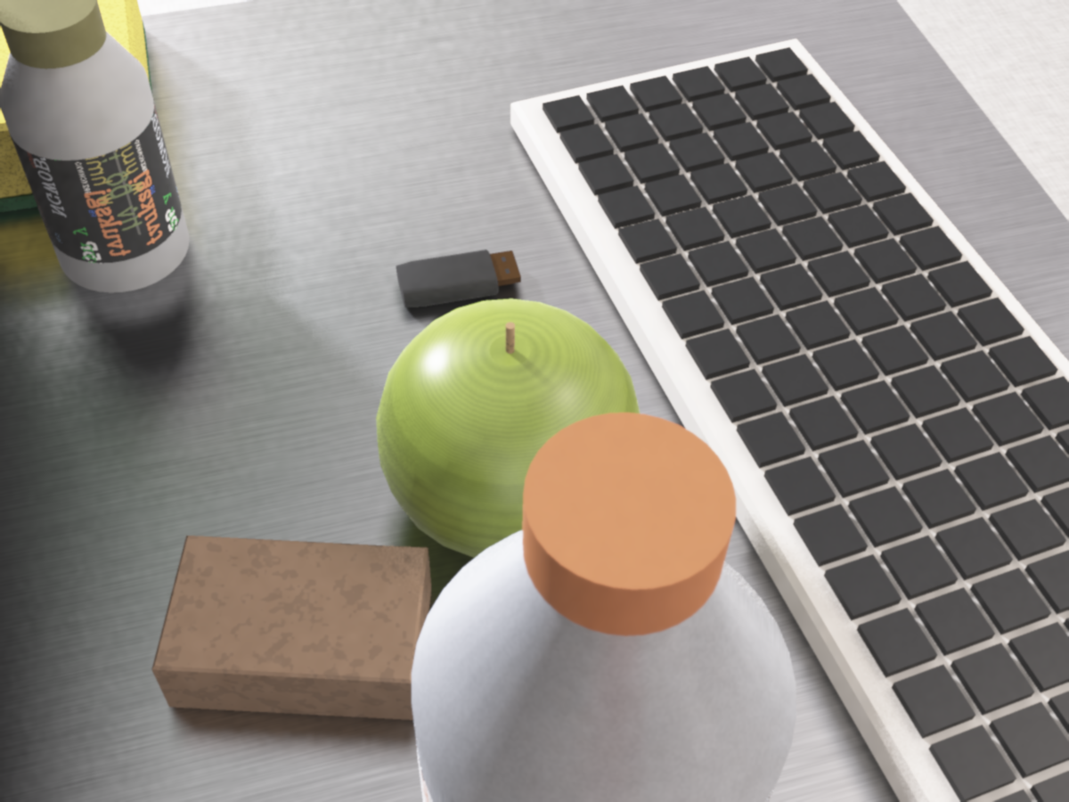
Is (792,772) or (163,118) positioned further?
(163,118)

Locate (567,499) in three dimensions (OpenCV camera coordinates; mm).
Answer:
(5, 14, 177)

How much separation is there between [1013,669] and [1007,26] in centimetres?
175.6

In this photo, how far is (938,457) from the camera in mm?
394

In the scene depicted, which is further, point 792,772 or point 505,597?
point 792,772

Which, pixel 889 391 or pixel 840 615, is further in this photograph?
pixel 889 391

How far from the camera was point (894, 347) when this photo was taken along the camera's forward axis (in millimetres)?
423

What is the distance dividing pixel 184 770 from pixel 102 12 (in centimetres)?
30.2

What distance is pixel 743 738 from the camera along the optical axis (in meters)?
0.202

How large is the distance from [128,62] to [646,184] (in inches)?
7.33

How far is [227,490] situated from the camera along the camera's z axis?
1.316 ft

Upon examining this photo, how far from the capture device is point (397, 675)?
1.102 feet

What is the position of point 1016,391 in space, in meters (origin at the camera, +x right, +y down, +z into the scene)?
(0.159, -0.003, 0.416)

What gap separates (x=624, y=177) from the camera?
1.551 feet

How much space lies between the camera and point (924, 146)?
0.514 metres

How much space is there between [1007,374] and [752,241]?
0.324ft

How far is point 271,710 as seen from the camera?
0.353m
